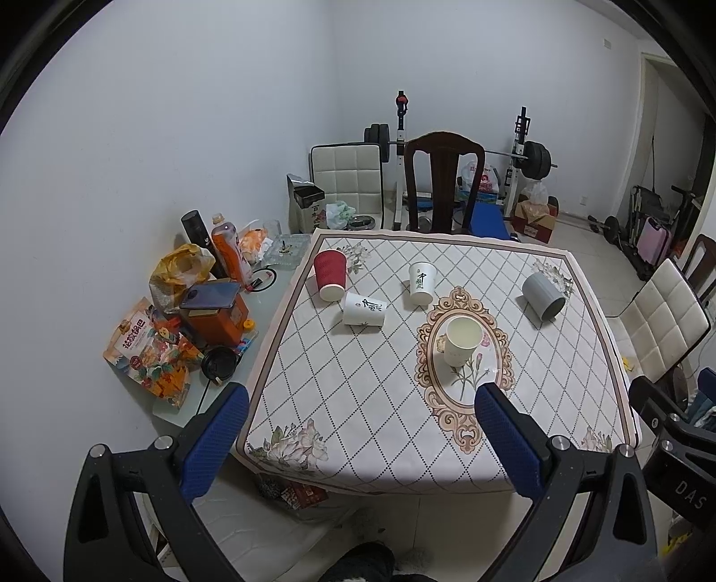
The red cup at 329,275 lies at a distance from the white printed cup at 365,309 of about 13.2 cm.
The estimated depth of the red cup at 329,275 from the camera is 63.1 cm.
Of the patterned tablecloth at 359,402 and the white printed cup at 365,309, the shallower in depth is the patterned tablecloth.
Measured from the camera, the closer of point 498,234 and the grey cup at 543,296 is the grey cup at 543,296.
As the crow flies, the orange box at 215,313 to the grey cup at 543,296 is 72.1 cm.
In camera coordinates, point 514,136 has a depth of 178.4 cm.
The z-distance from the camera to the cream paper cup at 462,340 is 45.9 cm.
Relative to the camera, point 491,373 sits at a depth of 49.3 cm.
